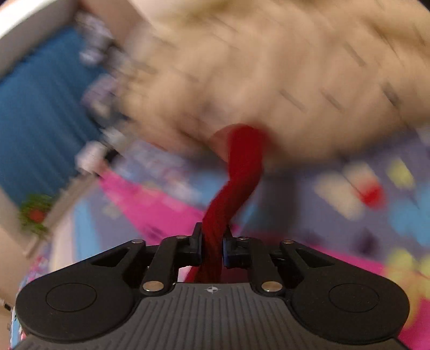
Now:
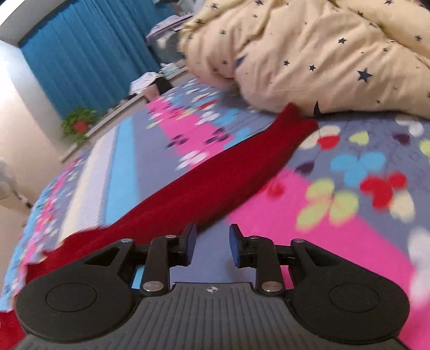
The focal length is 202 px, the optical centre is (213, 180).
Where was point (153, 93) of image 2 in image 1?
[102, 167]
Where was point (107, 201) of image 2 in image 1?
hidden
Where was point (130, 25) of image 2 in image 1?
[67, 96]
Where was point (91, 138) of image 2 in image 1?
[49, 227]
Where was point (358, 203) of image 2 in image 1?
out of view
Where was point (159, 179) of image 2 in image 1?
hidden
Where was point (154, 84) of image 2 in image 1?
[103, 157]
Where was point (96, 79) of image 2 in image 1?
[43, 160]
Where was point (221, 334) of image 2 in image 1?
on the gripper
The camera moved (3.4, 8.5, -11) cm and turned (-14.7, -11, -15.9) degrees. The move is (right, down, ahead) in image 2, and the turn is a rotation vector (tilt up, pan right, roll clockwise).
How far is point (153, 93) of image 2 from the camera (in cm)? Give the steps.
In image 1: (102, 167)
Lens distortion: too large to triangulate
Estimated depth ≈ 162.8 cm
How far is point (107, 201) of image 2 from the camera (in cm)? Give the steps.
In image 1: hidden, so can't triangulate
Estimated depth ≈ 44.5 cm
